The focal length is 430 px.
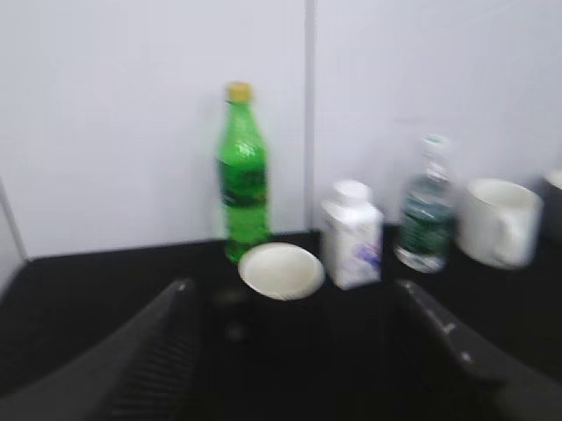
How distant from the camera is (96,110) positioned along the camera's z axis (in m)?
0.524

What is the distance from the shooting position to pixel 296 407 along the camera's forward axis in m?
0.388

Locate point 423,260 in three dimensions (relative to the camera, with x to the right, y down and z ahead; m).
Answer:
(0.186, 0.085, 0.567)

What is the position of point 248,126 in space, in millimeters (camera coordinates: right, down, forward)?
(-38, -81, 505)

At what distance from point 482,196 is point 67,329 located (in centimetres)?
54.9

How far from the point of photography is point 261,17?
0.502 m

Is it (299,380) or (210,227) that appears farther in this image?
(210,227)

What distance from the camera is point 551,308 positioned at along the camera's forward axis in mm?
508

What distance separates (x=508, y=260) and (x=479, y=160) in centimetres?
15.6

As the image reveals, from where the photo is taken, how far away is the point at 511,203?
0.585 meters

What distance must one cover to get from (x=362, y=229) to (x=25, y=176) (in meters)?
0.425

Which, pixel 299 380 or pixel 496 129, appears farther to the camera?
pixel 496 129

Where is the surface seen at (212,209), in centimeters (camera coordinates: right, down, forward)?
(-9.9, 1.9, 61.6)

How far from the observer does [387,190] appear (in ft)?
2.132

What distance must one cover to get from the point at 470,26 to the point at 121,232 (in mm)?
537

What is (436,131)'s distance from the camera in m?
0.614

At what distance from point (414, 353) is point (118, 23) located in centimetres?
49.7

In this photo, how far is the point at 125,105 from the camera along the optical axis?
527 millimetres

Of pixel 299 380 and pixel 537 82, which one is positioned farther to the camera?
pixel 537 82

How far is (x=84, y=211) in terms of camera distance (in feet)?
1.922

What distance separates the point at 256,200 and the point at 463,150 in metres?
0.322
